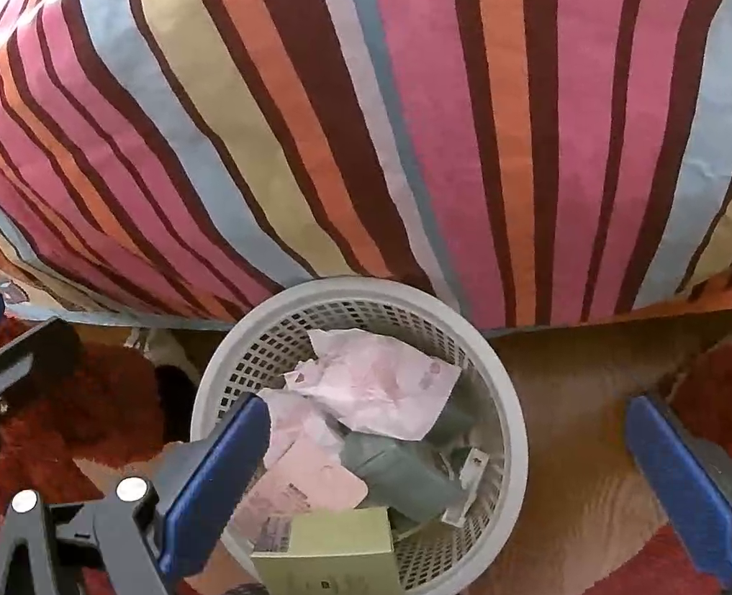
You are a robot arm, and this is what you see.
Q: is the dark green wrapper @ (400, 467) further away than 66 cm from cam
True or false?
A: false
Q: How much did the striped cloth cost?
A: I can't tell its price from the photo.
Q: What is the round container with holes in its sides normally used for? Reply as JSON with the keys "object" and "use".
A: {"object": "plastic basket", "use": "holding waste or other small items"}
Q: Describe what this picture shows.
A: A gripper is held over a basket of discarded wrappers and packaging, which stands on the floor next to a hanging striped cloth.
